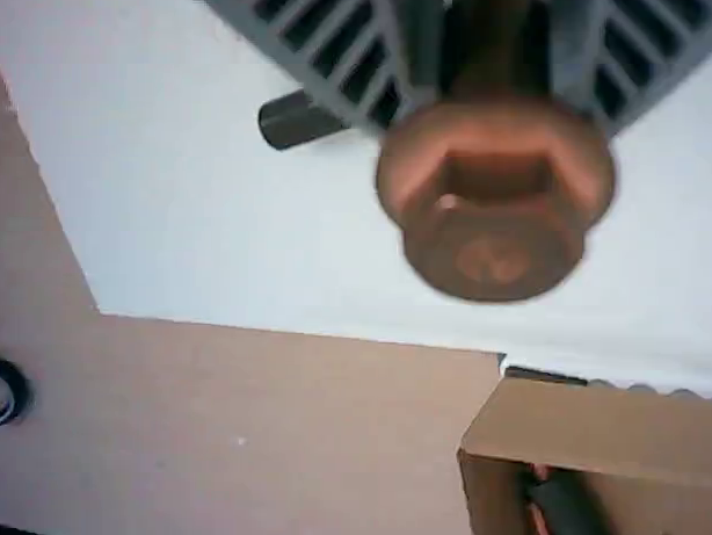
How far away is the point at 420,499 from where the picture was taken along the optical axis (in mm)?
300

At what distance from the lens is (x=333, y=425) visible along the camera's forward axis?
0.999 feet

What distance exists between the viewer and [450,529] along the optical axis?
299mm

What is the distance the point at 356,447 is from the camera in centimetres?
30.4

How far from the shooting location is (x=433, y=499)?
0.30 m
